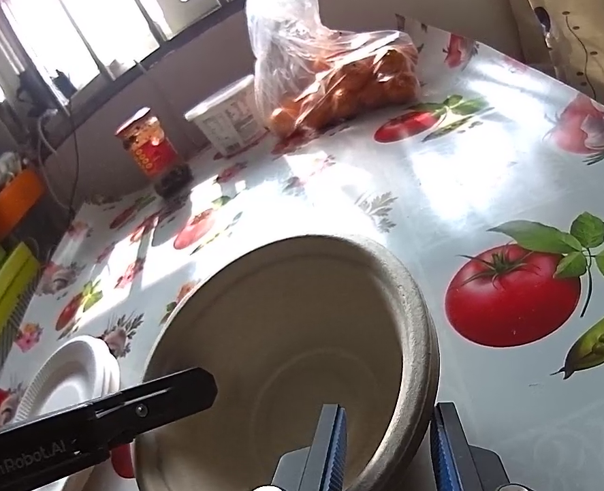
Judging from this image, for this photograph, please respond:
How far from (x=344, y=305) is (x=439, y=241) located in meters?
0.100

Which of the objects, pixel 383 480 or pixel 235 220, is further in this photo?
pixel 235 220

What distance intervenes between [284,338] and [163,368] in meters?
0.059

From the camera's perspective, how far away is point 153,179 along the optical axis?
0.630 m

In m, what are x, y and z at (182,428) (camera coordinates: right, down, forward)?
(-0.056, 0.077, 0.167)

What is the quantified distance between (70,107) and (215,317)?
854 mm

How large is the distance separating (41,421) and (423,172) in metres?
0.293

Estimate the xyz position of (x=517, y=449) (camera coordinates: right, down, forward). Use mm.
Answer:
(79, 76, 127)

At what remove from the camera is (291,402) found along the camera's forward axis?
181mm

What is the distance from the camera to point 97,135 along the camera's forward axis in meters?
0.817

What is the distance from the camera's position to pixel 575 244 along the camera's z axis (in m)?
0.184

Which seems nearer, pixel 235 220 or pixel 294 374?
pixel 294 374

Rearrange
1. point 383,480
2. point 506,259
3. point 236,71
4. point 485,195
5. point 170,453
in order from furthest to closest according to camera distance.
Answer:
point 236,71
point 485,195
point 506,259
point 170,453
point 383,480

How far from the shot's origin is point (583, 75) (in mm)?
413

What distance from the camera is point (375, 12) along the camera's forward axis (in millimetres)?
666

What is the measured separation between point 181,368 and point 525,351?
0.508ft

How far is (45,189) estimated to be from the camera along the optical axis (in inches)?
33.74

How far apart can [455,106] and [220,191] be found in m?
0.293

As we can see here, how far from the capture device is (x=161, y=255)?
46.4 centimetres

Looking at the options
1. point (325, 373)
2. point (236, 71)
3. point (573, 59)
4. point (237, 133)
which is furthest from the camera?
point (236, 71)

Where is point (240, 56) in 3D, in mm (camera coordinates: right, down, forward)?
(-129, -360, 735)

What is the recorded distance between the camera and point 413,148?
0.351m

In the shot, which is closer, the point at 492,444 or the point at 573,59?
the point at 492,444
